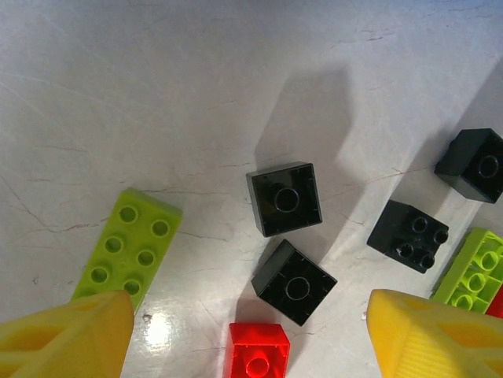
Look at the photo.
Tallying items from right to left across the image, does the red brick at (258, 352) get tallied before the lime brick at (128, 248)?
Options: yes | no
yes
If the items were listed from top to bottom as they appear in the image, would the lime brick at (128, 248) come after the red brick at (258, 352)?
Options: no | yes
no
Sliding a ruler held flat across the picture from its bottom edge upward, which of the lime brick at (128, 248) or the red brick at (258, 352) does the ruler reach first?
Options: the red brick | the lime brick
the red brick
Starting above the red brick at (258, 352), does the gripper need to move left in the image to reach the lime brick at (128, 248)?
Options: no | yes
yes
